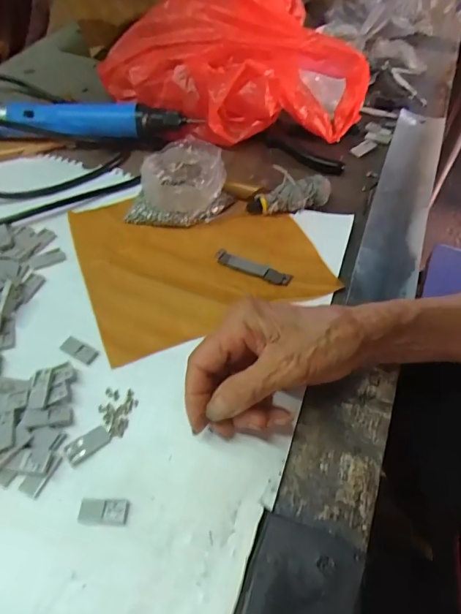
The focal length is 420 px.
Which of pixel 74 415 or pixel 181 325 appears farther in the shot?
pixel 181 325

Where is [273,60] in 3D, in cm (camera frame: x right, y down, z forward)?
(4.8, -27.5, 46.6)

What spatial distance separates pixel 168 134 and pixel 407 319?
344 mm

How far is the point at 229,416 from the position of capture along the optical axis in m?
0.25

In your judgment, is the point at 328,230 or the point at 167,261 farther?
the point at 328,230

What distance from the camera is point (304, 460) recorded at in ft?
0.87

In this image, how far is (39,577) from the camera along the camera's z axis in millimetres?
230

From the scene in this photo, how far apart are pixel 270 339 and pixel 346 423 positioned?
0.300ft

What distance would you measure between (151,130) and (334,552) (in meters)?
0.43

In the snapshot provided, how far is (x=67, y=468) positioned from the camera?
0.26 m

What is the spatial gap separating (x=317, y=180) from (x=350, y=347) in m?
0.21

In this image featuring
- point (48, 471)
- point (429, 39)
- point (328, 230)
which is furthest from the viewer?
point (429, 39)

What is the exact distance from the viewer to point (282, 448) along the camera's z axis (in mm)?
266

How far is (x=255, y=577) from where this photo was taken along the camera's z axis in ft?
0.71

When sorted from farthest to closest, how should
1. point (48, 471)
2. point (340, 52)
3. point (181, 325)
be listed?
point (340, 52)
point (181, 325)
point (48, 471)

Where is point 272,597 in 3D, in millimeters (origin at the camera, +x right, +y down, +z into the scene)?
(21, 147, 212)

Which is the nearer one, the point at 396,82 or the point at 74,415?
the point at 74,415

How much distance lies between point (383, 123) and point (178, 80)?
0.25m

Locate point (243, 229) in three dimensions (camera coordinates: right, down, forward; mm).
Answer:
(12, -72, 390)

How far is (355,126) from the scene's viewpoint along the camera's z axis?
18.70 inches

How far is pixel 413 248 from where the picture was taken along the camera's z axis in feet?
1.20

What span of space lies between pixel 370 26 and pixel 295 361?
1.966 ft

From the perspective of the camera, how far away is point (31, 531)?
24.3cm
